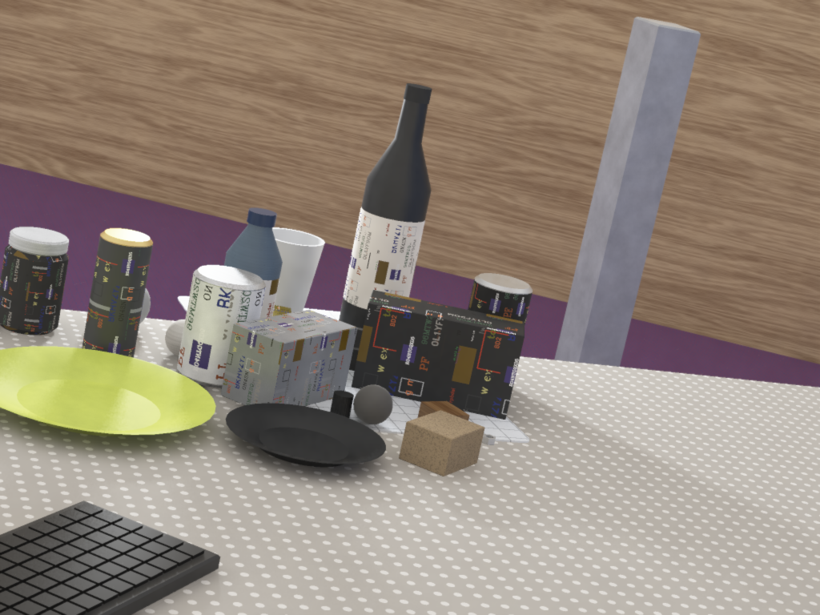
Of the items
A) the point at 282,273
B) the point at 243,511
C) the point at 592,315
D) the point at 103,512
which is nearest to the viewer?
the point at 103,512

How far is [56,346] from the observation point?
1.770 m

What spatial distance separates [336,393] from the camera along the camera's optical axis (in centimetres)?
172.0

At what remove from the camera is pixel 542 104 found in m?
5.129

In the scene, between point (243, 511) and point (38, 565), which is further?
point (243, 511)

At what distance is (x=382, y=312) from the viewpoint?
5.937 feet

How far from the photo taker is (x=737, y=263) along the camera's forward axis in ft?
16.786

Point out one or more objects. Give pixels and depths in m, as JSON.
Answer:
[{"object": "plate", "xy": [99, 392], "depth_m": 1.647}, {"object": "bottle", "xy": [391, 214], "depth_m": 1.968}]

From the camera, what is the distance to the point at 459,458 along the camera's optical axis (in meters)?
1.644

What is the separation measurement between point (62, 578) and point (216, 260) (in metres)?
3.674

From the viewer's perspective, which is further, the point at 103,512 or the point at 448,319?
the point at 448,319

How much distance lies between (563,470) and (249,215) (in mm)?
421

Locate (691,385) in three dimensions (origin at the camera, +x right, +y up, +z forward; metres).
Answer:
(0.348, -0.096, 2.126)

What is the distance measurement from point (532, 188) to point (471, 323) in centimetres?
341.0

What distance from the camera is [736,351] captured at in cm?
507.8

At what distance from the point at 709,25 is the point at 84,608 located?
409.0 centimetres

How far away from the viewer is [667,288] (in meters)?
5.173

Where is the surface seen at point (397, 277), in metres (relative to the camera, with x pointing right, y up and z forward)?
(-0.014, 0.035, 1.992)
